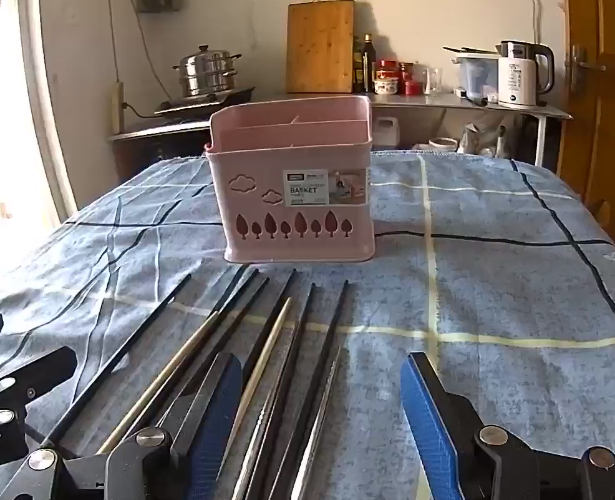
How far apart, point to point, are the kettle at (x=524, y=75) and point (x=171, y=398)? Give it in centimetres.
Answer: Straight line: 132.0 cm.
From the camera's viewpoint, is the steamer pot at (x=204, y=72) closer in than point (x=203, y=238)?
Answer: No
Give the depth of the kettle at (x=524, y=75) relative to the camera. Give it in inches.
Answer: Close to 40.4 in.
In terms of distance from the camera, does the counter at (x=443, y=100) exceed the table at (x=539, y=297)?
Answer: Yes
